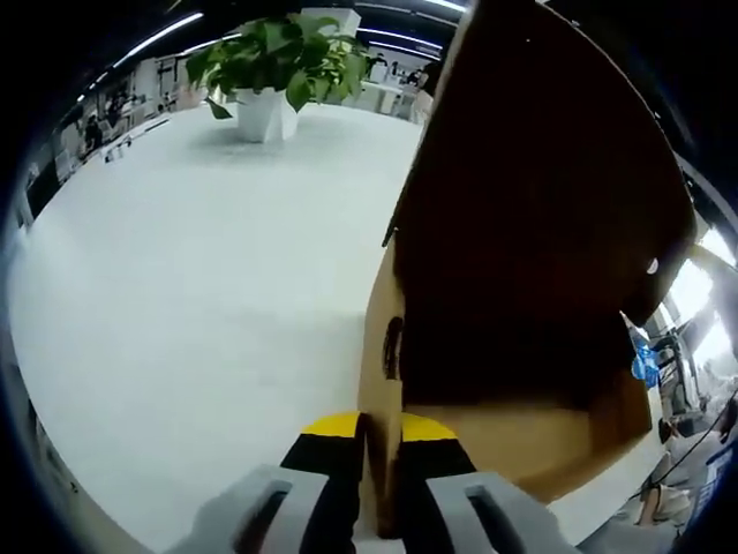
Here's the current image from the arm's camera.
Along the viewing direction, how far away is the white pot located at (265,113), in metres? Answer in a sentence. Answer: The depth of the white pot located at (265,113) is 0.322 metres.
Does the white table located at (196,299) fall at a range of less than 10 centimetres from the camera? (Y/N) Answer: N.
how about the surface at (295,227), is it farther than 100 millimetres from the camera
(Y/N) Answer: Y.
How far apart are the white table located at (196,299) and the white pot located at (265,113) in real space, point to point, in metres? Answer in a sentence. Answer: As the crow flies, the white table located at (196,299) to the white pot located at (265,113) is 0.385 metres.
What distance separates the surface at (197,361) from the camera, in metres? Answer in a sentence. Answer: Seen from the camera, the surface at (197,361) lies at a depth of 0.144 metres.
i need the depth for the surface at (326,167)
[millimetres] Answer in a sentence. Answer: The z-distance from the camera to the surface at (326,167) is 354 millimetres.
